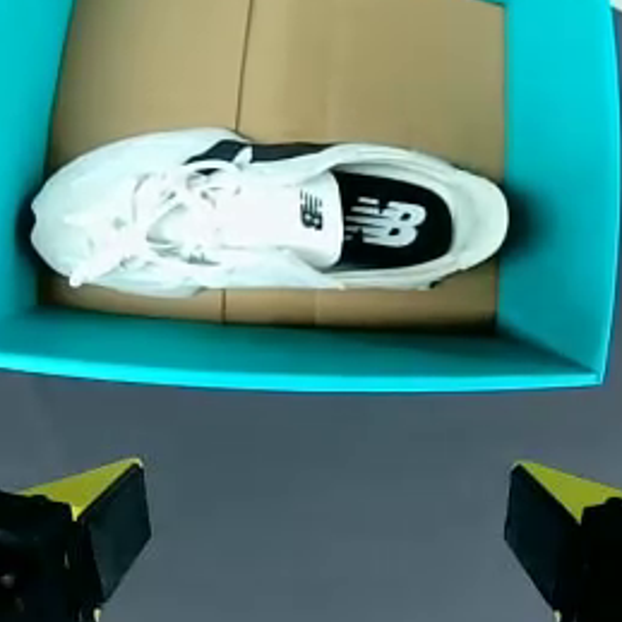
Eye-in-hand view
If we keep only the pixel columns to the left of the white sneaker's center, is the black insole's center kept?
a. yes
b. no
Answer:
b
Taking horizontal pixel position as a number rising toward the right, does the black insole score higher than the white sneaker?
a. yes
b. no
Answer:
a
